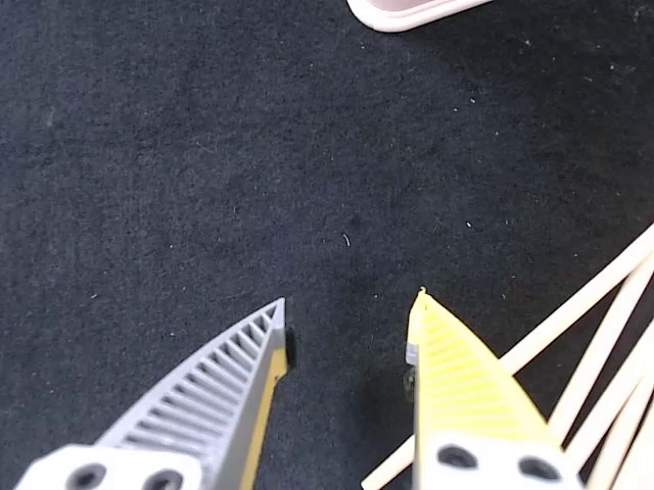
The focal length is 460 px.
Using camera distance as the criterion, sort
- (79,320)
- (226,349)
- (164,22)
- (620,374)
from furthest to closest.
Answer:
1. (164,22)
2. (79,320)
3. (620,374)
4. (226,349)

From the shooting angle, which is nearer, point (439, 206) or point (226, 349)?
point (226, 349)

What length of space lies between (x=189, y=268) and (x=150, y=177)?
0.04 metres

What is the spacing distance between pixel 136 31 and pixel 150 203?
8.1cm

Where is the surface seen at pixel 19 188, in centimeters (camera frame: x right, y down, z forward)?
(-11.8, -2.0, 18.6)

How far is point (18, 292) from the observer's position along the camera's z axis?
17.3cm

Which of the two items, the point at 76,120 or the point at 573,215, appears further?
the point at 76,120

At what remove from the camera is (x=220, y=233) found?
0.565 ft

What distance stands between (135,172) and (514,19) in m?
0.16

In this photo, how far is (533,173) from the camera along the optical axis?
0.17 metres

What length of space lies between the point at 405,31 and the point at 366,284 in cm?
10.5

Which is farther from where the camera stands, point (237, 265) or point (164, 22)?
point (164, 22)

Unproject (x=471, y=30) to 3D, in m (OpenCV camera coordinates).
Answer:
(0.062, -0.083, 0.186)

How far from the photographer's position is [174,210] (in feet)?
0.58

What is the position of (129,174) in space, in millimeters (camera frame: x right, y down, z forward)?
(-73, -25, 183)

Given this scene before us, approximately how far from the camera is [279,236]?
170mm

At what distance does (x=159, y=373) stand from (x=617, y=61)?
0.20 meters

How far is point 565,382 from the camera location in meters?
0.15

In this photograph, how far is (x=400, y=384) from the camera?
0.15 metres

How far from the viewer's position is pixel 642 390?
141 mm

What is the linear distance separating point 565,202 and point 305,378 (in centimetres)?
10.9

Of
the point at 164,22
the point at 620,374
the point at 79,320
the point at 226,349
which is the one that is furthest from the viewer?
the point at 164,22

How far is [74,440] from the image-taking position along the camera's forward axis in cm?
15.7
